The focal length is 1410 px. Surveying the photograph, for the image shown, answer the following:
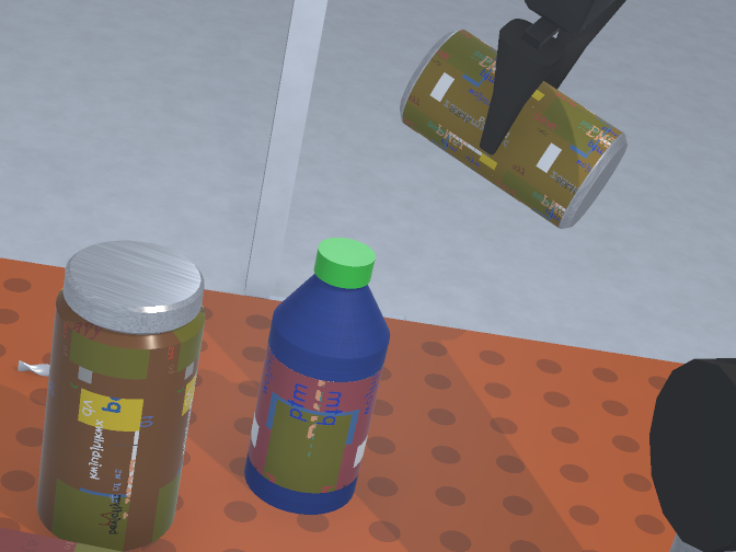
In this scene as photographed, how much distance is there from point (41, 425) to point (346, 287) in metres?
0.203

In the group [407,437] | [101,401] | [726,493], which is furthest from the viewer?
[407,437]

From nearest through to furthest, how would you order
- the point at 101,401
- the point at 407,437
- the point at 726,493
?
the point at 726,493, the point at 101,401, the point at 407,437

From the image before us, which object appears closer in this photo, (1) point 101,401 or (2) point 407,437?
(1) point 101,401

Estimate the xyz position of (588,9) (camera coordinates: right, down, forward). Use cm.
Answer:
(11.3, -13.6, 72.0)

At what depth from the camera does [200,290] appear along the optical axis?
66.4 cm

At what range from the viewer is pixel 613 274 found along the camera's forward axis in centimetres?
292.2

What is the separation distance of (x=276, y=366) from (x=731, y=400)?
26.6 cm

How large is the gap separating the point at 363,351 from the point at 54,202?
2.110 m

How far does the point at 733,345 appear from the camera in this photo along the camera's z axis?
275.1 centimetres

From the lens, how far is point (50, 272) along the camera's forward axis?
0.936 meters

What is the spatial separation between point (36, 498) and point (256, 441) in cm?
11.9

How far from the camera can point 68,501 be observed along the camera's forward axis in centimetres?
69.1

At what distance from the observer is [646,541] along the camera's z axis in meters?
0.803

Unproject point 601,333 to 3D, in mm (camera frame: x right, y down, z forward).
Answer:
(447, 110, 2693)

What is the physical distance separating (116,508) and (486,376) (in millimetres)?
314

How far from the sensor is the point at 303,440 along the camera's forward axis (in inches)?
29.23

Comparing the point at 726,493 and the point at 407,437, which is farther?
the point at 407,437

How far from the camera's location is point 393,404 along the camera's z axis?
2.874 ft

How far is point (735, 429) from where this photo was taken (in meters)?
0.545

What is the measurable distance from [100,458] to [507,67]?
11.37 inches

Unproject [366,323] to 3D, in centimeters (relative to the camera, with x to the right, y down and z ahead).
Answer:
(-0.1, 2.5, 72.5)
